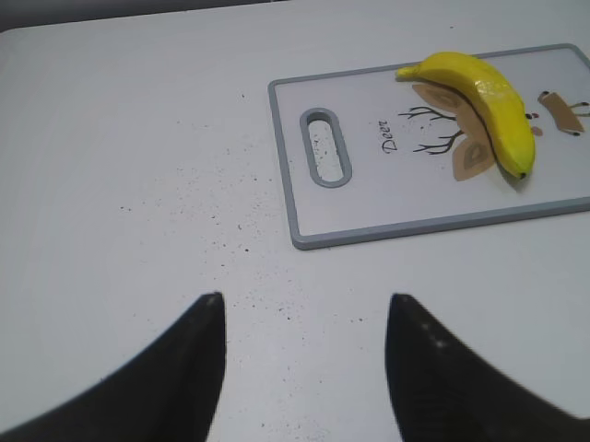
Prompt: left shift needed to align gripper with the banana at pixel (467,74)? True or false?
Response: false

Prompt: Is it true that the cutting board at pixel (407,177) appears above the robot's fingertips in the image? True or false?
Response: True.

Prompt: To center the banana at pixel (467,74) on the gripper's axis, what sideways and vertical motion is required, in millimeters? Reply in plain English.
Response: Aligning the claw with the banana at pixel (467,74) in gripper coordinates takes 164 mm to the right and 39 mm up.

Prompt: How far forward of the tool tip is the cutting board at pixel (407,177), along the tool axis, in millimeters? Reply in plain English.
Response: Along the gripper's pointing direction, the cutting board at pixel (407,177) lies ahead of the fingertips by 305 mm.

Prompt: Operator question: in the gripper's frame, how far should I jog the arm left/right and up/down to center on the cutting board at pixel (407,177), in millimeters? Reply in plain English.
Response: Aligning the claw with the cutting board at pixel (407,177) in the gripper's own frame takes 98 mm to the right and 48 mm down.

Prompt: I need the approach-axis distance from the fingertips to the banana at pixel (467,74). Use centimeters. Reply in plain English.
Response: The banana at pixel (467,74) lies ahead of the gripper tips, along the gripper axis, by 37.1 cm.

